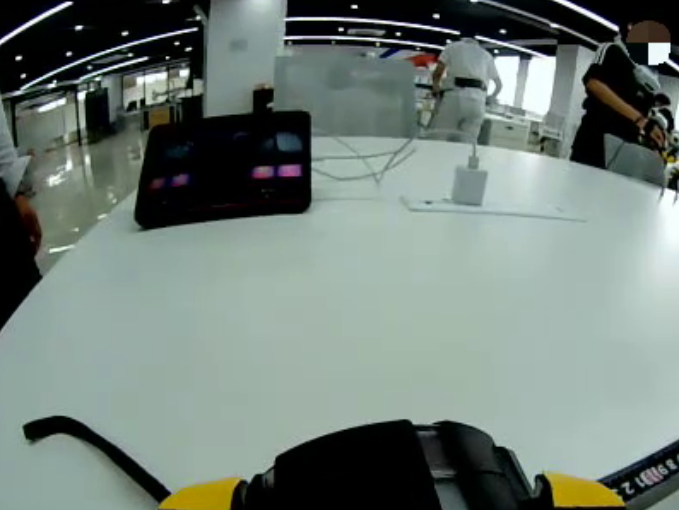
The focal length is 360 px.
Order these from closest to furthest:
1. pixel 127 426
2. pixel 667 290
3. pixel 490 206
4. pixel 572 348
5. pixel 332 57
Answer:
pixel 127 426
pixel 572 348
pixel 667 290
pixel 490 206
pixel 332 57

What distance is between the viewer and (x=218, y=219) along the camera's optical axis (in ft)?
1.428

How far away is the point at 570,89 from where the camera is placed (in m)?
4.431

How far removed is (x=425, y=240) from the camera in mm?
381

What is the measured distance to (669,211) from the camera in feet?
2.314

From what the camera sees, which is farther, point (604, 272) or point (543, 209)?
point (543, 209)

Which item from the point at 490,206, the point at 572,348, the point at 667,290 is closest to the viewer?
the point at 572,348

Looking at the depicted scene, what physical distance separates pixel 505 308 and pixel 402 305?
0.278 ft

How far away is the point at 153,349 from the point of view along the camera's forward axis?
224mm

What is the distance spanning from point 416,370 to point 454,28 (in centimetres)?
662.1

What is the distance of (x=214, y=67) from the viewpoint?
3.667m

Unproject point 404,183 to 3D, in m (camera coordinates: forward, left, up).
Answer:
(0.585, -0.104, 0.119)

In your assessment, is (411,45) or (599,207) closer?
(599,207)

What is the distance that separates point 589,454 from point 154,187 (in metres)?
0.520

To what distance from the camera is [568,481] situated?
0.071 metres

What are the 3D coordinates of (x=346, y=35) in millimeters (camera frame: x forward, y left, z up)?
(5557, 55, 3902)

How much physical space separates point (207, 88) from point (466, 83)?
2975mm

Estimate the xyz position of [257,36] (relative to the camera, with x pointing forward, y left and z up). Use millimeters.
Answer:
(3641, 1058, 2584)

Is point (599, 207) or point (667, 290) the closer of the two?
point (667, 290)

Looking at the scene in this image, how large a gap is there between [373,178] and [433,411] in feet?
1.572

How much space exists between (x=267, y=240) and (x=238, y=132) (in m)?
0.184

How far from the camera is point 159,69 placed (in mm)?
4383

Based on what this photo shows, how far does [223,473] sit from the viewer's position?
145 mm
